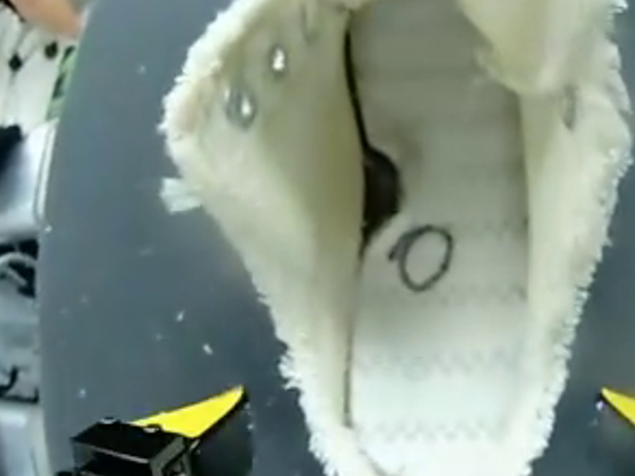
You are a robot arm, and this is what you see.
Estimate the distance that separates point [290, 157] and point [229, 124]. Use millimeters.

25 millimeters.

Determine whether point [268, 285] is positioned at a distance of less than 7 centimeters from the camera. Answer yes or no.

No.

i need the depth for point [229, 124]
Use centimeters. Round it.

10 centimeters.

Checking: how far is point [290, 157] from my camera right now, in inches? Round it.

5 inches.

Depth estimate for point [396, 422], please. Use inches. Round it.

6 inches.

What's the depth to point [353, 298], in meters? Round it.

0.16 meters.

